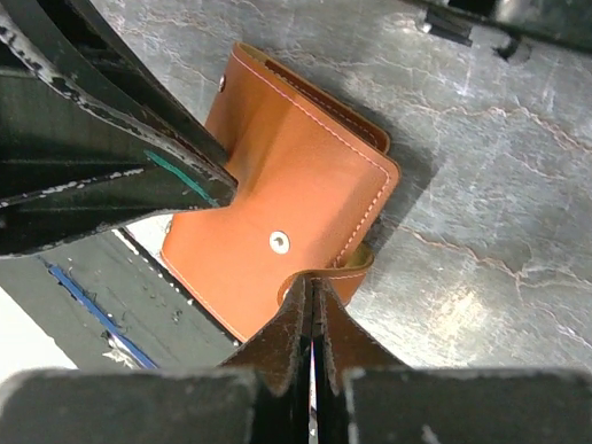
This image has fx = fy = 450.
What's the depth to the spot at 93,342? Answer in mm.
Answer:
282
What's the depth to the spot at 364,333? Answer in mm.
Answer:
94
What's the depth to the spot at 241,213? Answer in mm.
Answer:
182
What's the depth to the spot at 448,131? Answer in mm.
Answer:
151
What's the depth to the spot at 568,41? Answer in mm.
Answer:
64
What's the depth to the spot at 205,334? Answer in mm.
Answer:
238
